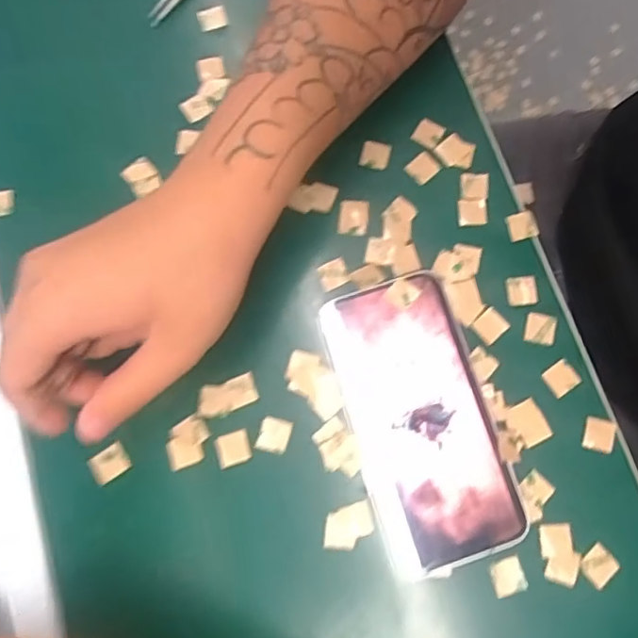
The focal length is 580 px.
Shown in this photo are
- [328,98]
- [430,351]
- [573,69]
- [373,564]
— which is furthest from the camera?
[573,69]

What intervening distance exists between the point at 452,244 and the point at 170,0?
236mm

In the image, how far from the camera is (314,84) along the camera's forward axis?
276mm

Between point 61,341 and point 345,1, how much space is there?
203mm

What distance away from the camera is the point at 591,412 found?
301mm

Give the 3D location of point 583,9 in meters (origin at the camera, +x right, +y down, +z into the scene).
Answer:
(0.543, -0.635, 1.102)

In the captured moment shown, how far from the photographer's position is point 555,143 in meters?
0.51

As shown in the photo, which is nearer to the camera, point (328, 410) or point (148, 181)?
point (328, 410)

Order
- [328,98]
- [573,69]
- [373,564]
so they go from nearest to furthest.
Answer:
[328,98] → [373,564] → [573,69]

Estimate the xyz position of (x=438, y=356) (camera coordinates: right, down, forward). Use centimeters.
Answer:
(6.5, 2.0, 30.8)

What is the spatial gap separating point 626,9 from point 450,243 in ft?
3.64

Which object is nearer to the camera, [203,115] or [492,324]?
[492,324]

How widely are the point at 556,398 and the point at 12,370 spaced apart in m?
0.26

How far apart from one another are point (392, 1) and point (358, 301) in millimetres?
155

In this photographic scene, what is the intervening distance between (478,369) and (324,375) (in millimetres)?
83

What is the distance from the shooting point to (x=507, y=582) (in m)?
0.29

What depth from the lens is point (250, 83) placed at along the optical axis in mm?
279

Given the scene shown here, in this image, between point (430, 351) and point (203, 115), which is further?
point (203, 115)

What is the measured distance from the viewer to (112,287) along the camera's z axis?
253 mm

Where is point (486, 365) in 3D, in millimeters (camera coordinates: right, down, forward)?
(92, 25, 310)

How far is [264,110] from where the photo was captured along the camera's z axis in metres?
0.27

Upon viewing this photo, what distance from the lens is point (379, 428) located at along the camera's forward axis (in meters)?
0.31

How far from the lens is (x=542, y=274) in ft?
1.04
